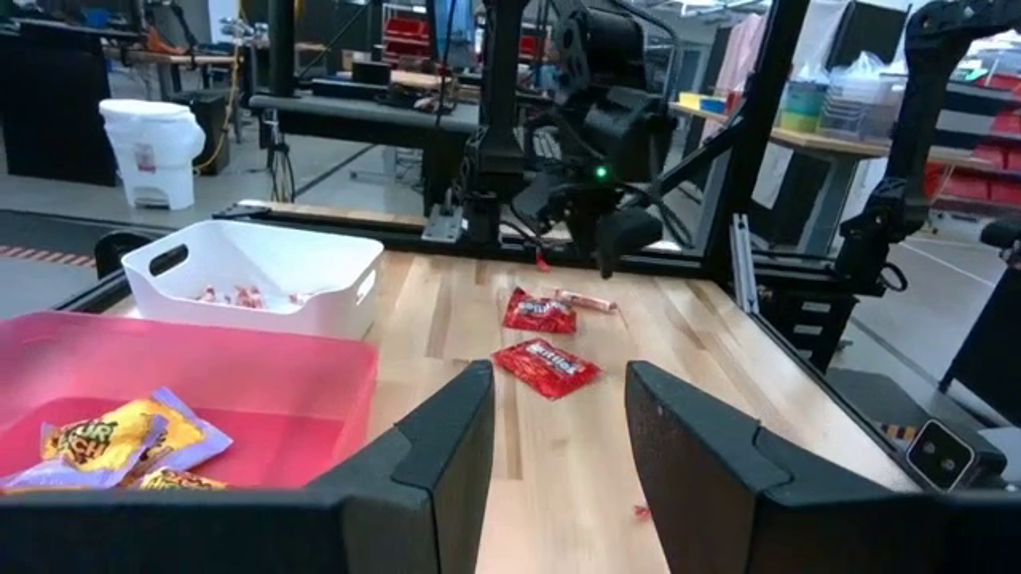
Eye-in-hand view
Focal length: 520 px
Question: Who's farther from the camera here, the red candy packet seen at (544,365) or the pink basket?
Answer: the red candy packet

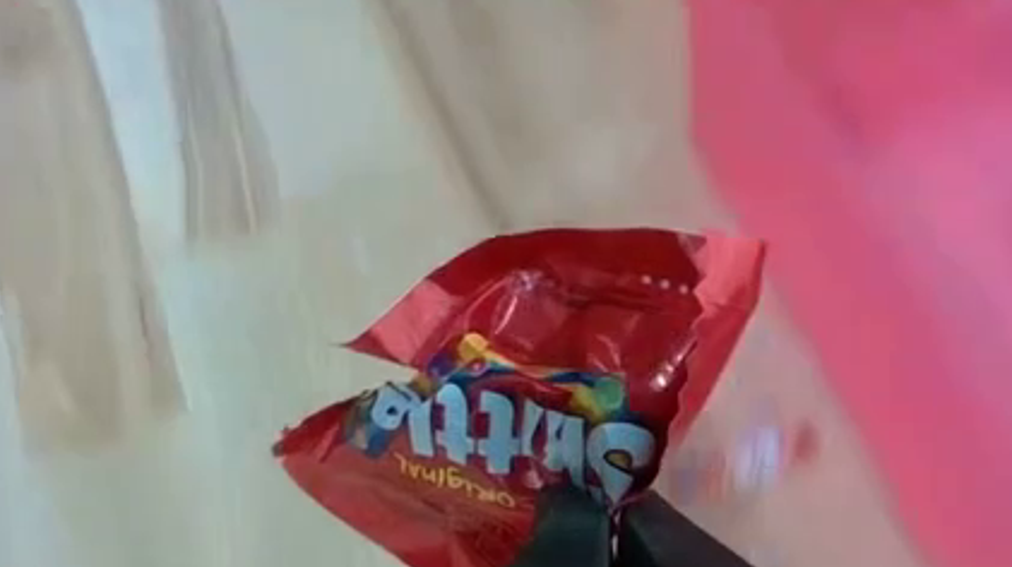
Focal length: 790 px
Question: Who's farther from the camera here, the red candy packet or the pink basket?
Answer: the pink basket

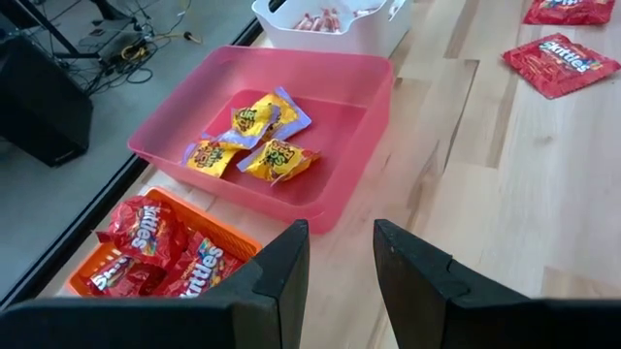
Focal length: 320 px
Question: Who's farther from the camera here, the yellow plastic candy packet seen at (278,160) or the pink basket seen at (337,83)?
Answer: the pink basket

